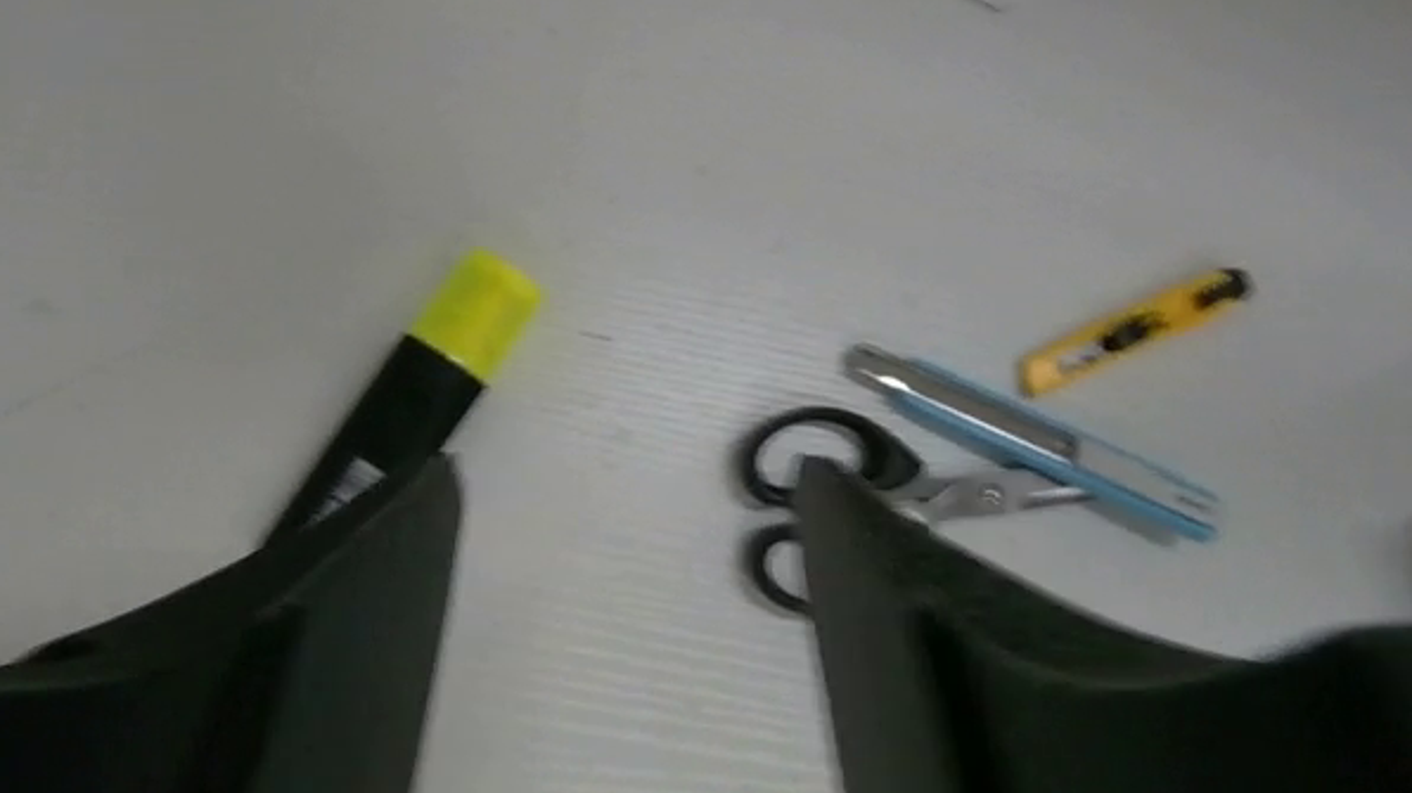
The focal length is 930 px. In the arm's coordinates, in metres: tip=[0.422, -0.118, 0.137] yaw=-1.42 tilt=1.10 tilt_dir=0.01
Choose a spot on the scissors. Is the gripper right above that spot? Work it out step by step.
Scissors: at (887, 465)
Spot straight below the gripper: (527, 509)
Error right in the image ≈ 0.111 m
Error up in the image ≈ 0.014 m
Image right, in the arm's axes = (cos(yaw), sin(yaw)) = (cos(-1.42), sin(-1.42)) = (0.150, -0.989)
Image up, in the arm's axes = (-sin(yaw), cos(yaw)) = (0.989, 0.150)
Move = error right · image right + error up · image up = 0.111 · (0.150, -0.989) + 0.014 · (0.989, 0.150) = (0.030, -0.108) m
Target = tip + move = (0.422, -0.118) + (0.030, -0.108) = (0.452, -0.226) m
Distance to move = √(0.030² + (-0.108)²) = 0.112 m
Lined up (within 0.02 m)? 0.112 ≥ 0.02, so no
